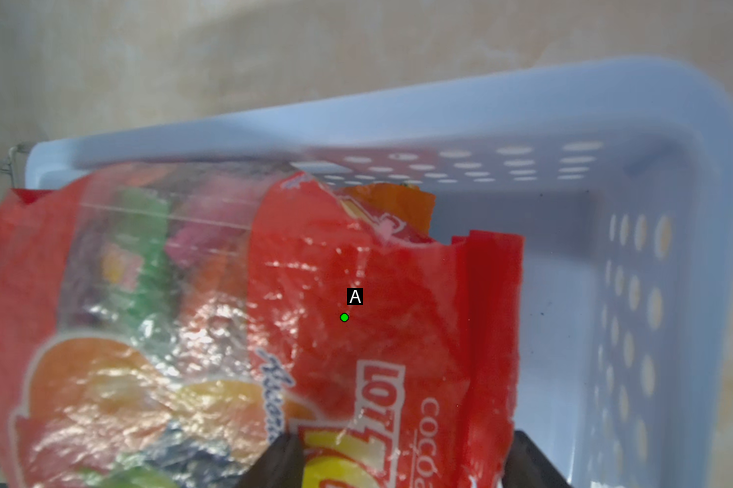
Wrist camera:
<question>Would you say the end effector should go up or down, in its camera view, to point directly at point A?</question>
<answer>up</answer>
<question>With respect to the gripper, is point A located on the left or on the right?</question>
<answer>left</answer>
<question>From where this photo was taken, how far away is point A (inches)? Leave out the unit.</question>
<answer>3.2</answer>
